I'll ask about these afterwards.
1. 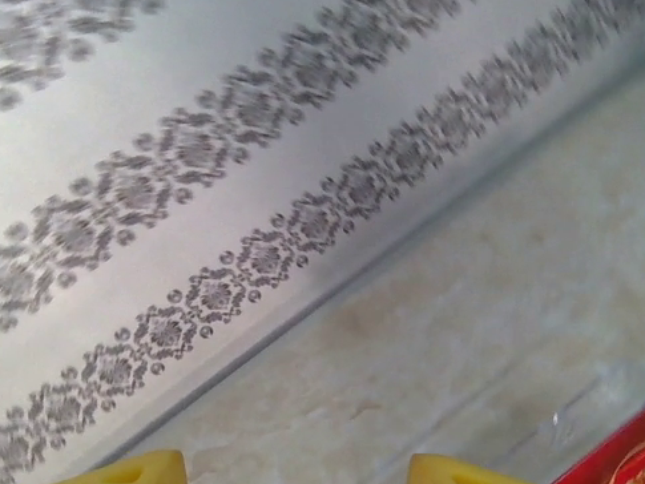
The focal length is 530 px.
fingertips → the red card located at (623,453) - 25 centimetres
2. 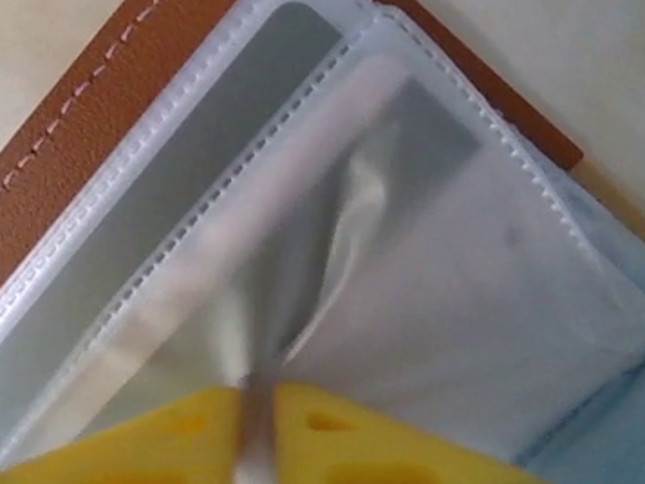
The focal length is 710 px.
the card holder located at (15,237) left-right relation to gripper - Left
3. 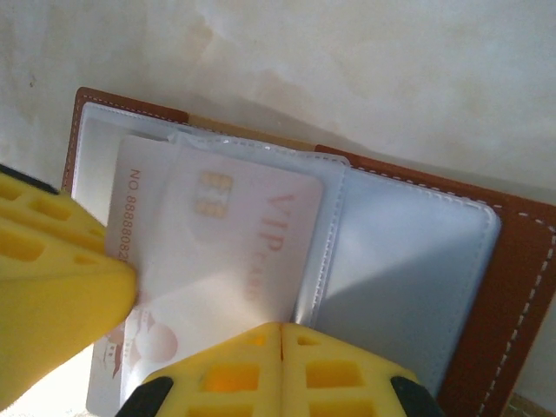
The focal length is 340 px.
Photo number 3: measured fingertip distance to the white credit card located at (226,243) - 3 centimetres
